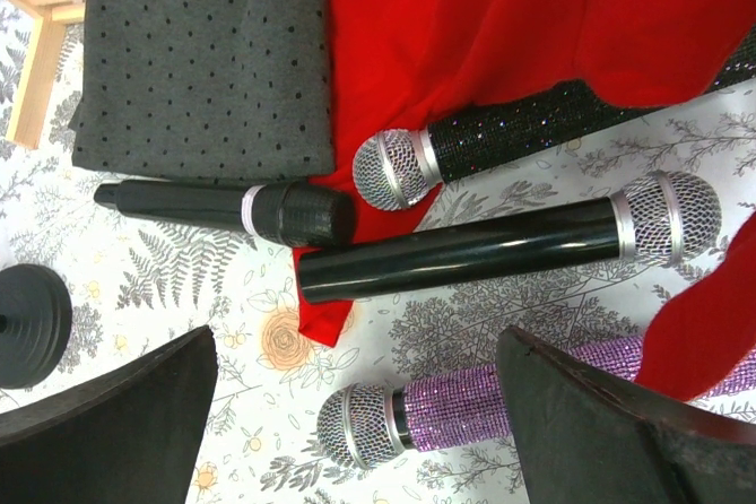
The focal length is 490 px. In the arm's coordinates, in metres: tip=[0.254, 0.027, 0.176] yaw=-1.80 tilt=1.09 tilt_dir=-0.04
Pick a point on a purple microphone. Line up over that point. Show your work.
Purple microphone: pixel (442, 413)
Going straight down, the gripper lands at: (454, 352)
Gap right in the image ≈ -0.001 m
Gap up in the image ≈ -0.033 m
Image right, in the arm's axes = (cos(yaw), sin(yaw)) = (cos(-1.80), sin(-1.80)) = (-0.227, -0.974)
Image up, in the arm's axes = (-sin(yaw), cos(yaw)) = (0.974, -0.227)
Move = gap right * image right + gap up * image up = -0.001 * (-0.227, -0.974) + (-0.033) * (0.974, -0.227) = (-0.032, 0.008) m
Target = tip + move = (0.254, 0.027) + (-0.032, 0.008) = (0.222, 0.035) m
Length of the move = sqrt((-0.032)^2 + 0.008^2) = 0.033 m
Lined up already (within 0.02 m)? 0.033 >= 0.02, so no
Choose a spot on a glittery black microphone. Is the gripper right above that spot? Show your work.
Glittery black microphone: pixel (408, 161)
Going straight down, the gripper lands at: (454, 352)
Gap right in the image ≈ -0.015 m
Gap up in the image ≈ 0.111 m
Image right, in the arm's axes = (cos(yaw), sin(yaw)) = (cos(-1.80), sin(-1.80)) = (-0.227, -0.974)
Image up, in the arm's axes = (-sin(yaw), cos(yaw)) = (0.974, -0.227)
Move = gap right * image right + gap up * image up = -0.015 * (-0.227, -0.974) + 0.111 * (0.974, -0.227) = (0.112, -0.011) m
Target = tip + move = (0.254, 0.027) + (0.112, -0.011) = (0.366, 0.016) m
Length of the move = sqrt(0.112^2 + (-0.011)^2) = 0.113 m
Lined up (within 0.02 m)? 0.113 >= 0.02, so no
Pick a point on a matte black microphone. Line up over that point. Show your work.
Matte black microphone: pixel (298, 214)
Going straight down, the gripper lands at: (454, 352)
Gap right in the image ≈ -0.088 m
Gap up in the image ≈ 0.088 m
Image right, in the arm's axes = (cos(yaw), sin(yaw)) = (cos(-1.80), sin(-1.80)) = (-0.227, -0.974)
Image up, in the arm's axes = (-sin(yaw), cos(yaw)) = (0.974, -0.227)
Move = gap right * image right + gap up * image up = -0.088 * (-0.227, -0.974) + 0.088 * (0.974, -0.227) = (0.106, 0.066) m
Target = tip + move = (0.254, 0.027) + (0.106, 0.066) = (0.360, 0.093) m
Length of the move = sqrt(0.106^2 + 0.066^2) = 0.125 m
Lined up already (within 0.02 m)? 0.125 >= 0.02, so no
